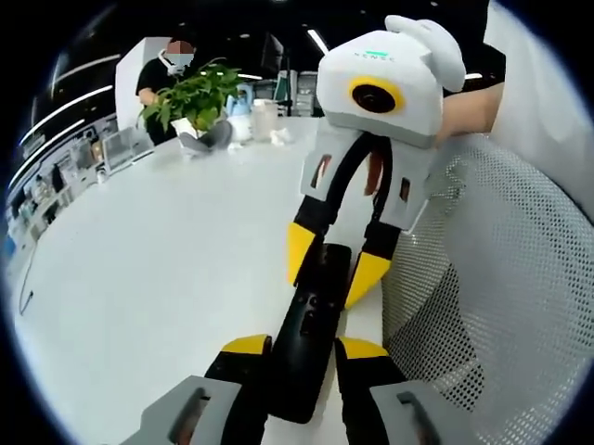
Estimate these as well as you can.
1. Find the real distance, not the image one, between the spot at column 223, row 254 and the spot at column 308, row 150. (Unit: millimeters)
About 393 mm
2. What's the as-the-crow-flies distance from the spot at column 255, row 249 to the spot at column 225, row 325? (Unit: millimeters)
About 87 mm
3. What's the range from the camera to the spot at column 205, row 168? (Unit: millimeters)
About 391 mm
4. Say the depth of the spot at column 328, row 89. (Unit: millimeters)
About 83 mm
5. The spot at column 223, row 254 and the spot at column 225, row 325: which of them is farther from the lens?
The spot at column 223, row 254
